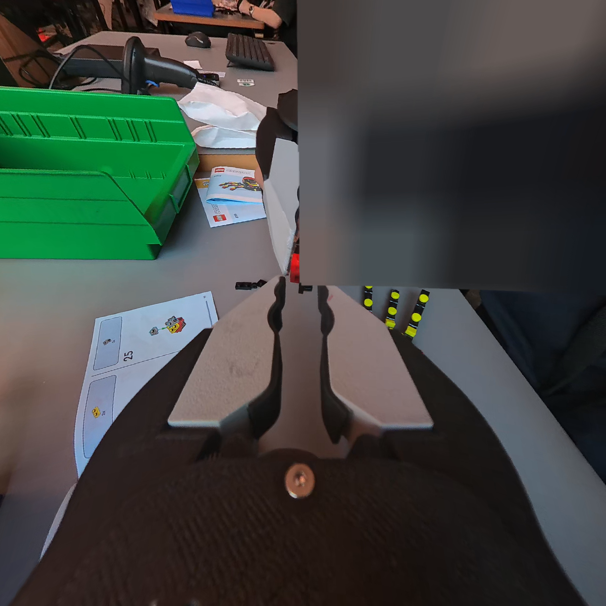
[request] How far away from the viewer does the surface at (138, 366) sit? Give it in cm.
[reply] 20.3
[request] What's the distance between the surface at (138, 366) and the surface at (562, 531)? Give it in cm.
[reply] 31.1
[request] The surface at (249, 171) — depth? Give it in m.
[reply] 0.423
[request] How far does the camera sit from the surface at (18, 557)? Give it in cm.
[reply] 13.7
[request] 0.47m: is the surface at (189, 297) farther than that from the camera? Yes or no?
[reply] No
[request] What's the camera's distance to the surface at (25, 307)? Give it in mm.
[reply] 236
